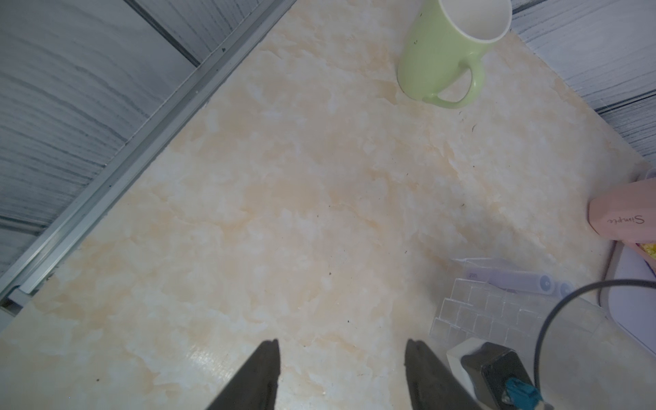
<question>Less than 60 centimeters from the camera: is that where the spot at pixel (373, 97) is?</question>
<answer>yes</answer>
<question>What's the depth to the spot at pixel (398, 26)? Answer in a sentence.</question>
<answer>Relative to the camera, the spot at pixel (398, 26) sits at a depth of 30.9 centimeters.</answer>
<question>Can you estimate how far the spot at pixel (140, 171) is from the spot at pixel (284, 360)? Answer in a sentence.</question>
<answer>Going straight from the spot at pixel (284, 360) to the spot at pixel (140, 171) covers 22.9 centimeters.</answer>
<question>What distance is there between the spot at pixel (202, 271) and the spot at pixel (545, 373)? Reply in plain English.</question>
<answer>Straight-line distance, the spot at pixel (202, 271) to the spot at pixel (545, 373): 43.1 centimeters.</answer>
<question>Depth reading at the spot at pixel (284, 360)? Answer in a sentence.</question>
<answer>From where the picture was taken, the spot at pixel (284, 360) is about 23.3 centimeters away.</answer>
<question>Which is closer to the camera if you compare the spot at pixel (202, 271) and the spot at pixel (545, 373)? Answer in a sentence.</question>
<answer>Of the spot at pixel (545, 373) and the spot at pixel (202, 271), the one nearer the lens is the spot at pixel (202, 271).</answer>
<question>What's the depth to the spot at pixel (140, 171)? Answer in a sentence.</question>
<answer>The spot at pixel (140, 171) is at a depth of 22.8 centimeters.</answer>
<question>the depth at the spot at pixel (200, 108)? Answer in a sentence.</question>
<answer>The image puts the spot at pixel (200, 108) at a depth of 24.6 centimeters.</answer>
